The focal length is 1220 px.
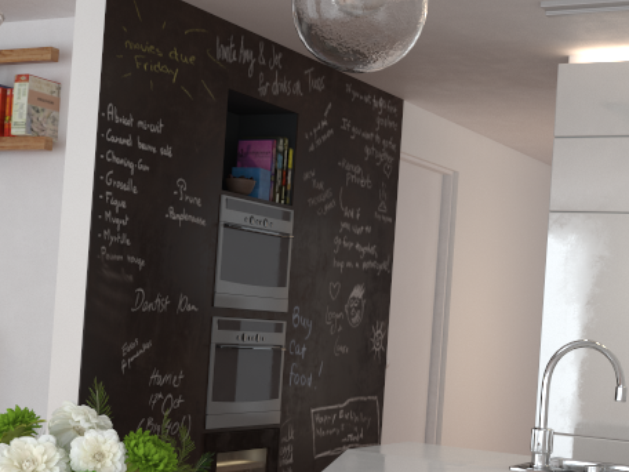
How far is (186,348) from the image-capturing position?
4.87m

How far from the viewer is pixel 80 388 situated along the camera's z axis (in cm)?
431

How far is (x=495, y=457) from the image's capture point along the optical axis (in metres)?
3.92

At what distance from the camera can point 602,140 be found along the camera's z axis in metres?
5.02

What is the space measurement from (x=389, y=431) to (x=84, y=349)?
2.78 meters

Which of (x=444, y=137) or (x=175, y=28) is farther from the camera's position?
(x=444, y=137)

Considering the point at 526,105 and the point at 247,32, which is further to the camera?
the point at 526,105

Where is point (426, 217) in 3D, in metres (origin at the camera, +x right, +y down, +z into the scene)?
(0.65, -0.11, 7.08)

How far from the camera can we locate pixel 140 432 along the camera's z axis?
160 cm

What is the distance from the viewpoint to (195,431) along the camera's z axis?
493 cm

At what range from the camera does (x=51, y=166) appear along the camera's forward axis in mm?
5180

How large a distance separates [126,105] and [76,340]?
2.87ft

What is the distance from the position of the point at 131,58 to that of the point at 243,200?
906 millimetres

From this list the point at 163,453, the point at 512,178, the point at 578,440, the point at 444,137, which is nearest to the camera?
the point at 163,453

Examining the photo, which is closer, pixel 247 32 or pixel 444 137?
pixel 247 32

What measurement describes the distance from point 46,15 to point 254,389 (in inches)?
71.4

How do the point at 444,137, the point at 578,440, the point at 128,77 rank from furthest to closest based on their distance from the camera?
the point at 444,137
the point at 578,440
the point at 128,77

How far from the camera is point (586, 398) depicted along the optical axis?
495 cm

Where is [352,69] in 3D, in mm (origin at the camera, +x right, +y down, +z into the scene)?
(45, -197, 1470)

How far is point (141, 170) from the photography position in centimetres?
459

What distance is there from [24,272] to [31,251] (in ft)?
0.31

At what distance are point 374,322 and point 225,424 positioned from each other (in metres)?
1.43

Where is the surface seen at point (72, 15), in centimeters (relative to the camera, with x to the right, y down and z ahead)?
(-101, -92, 517)
